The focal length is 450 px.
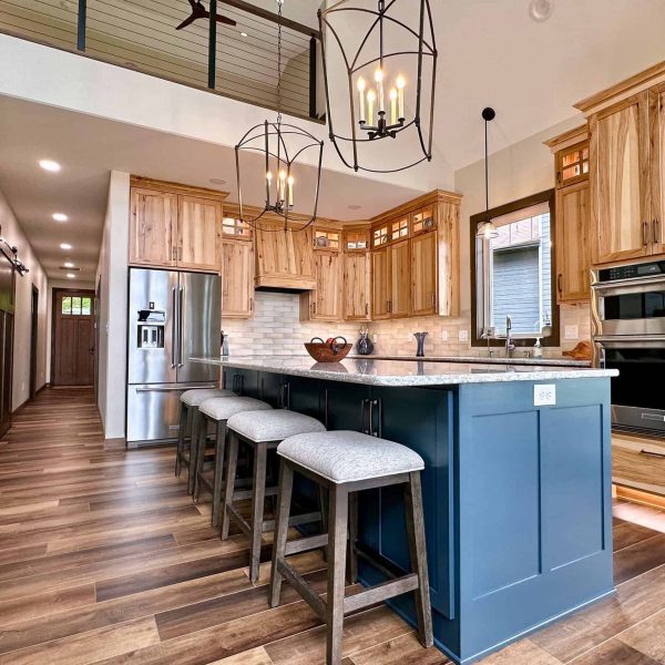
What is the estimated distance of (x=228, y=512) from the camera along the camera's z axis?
91.6 inches

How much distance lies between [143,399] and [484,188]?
422 centimetres

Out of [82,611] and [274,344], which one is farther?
[274,344]

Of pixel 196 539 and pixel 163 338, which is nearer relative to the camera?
pixel 196 539

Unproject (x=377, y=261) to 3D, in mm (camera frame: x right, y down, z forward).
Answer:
(609, -970, 6172)

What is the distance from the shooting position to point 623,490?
3158 mm

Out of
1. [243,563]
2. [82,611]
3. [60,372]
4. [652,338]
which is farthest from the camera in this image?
[60,372]

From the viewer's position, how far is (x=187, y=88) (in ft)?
12.6

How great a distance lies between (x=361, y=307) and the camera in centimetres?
623

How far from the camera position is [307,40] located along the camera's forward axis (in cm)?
529

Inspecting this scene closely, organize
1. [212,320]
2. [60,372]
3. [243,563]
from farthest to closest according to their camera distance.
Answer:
[60,372] → [212,320] → [243,563]

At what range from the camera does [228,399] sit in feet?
9.40

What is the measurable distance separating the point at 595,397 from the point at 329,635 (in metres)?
1.37

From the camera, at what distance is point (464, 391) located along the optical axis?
4.97 ft

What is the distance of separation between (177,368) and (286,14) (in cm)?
414

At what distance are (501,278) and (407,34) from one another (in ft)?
8.50

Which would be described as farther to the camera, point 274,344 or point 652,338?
point 274,344

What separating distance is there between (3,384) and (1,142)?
2704 millimetres

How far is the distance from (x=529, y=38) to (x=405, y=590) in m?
4.33

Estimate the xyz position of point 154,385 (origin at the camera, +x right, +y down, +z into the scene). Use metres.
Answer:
(-1.81, 0.53, 4.62)

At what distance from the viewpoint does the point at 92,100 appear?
3426 mm

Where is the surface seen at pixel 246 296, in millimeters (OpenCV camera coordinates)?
(-1048, -439, 5551)

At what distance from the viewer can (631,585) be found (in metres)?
1.95
